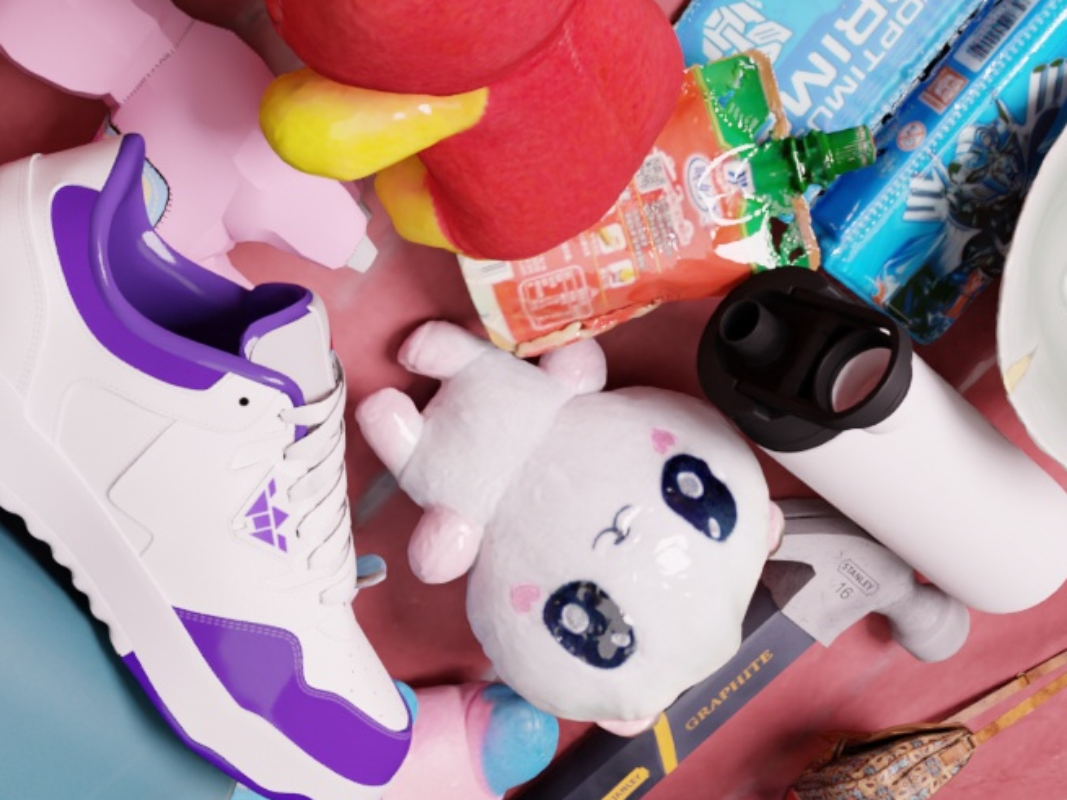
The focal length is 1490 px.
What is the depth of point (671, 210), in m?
0.52
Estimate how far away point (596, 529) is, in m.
0.54
